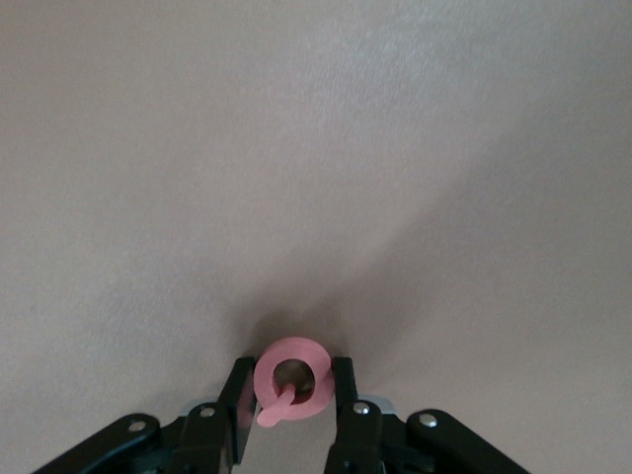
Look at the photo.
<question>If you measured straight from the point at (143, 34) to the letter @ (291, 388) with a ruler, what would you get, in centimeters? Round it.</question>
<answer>It's about 15 cm.</answer>
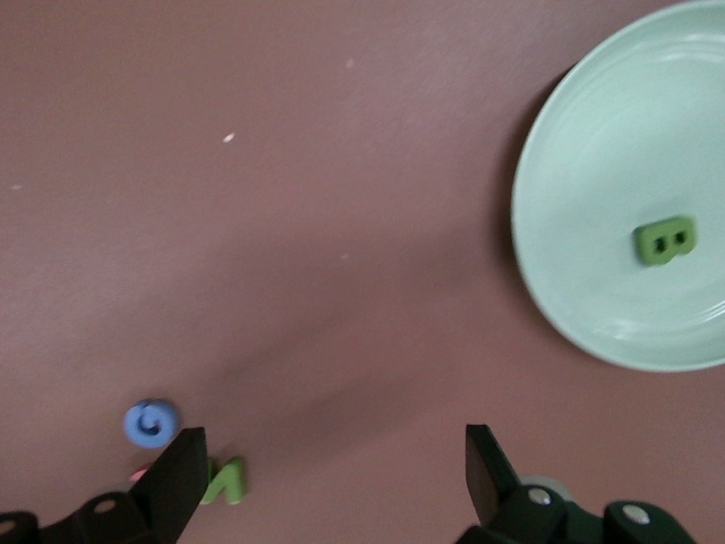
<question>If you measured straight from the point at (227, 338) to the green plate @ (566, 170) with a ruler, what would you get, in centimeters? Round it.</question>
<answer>It's about 23 cm.</answer>
